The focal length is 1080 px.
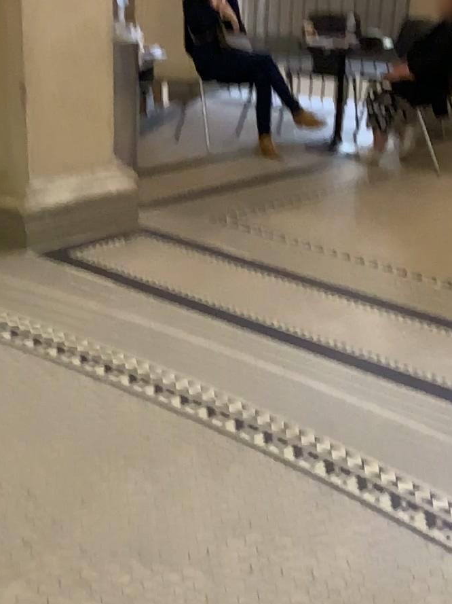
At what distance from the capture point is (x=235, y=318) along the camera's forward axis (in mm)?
4322

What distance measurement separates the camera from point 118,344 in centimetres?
401

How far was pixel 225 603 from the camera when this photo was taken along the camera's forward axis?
8.32 feet

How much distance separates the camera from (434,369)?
12.8ft

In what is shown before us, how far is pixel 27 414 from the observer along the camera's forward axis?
11.2 ft

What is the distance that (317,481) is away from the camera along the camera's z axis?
3093 mm

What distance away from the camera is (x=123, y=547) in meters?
2.74

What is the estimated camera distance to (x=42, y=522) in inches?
111
